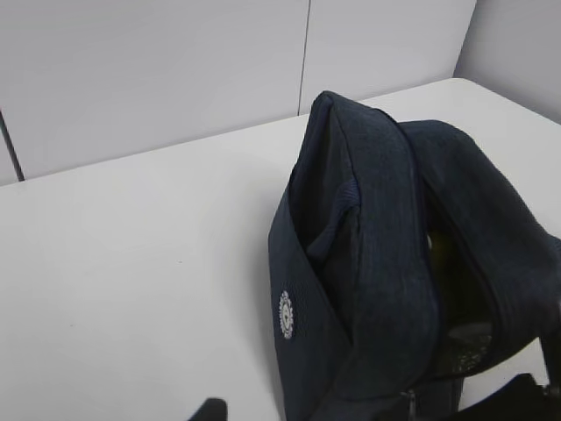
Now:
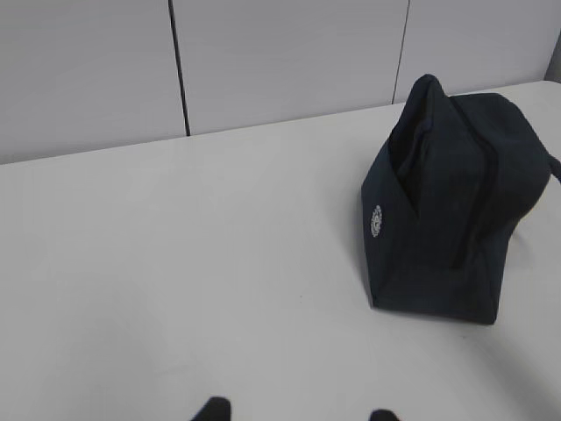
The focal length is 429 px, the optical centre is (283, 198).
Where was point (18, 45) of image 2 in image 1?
out of view
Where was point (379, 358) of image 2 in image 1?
out of view
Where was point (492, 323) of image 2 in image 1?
out of view
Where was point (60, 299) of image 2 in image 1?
out of view
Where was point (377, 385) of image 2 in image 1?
out of view
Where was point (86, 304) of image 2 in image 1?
out of view
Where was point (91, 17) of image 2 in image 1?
out of view
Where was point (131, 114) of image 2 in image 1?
out of view
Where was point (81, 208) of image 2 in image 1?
out of view
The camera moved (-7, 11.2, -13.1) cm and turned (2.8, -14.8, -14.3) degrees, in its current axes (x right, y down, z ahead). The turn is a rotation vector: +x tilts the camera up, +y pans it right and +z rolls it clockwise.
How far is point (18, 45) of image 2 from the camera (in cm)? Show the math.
Same point in image 1: out of view, so can't triangulate
Estimated depth ≈ 52.0 cm
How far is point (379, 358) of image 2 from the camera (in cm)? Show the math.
Same point in image 1: out of view, so can't triangulate
Estimated depth ≈ 37.8 cm
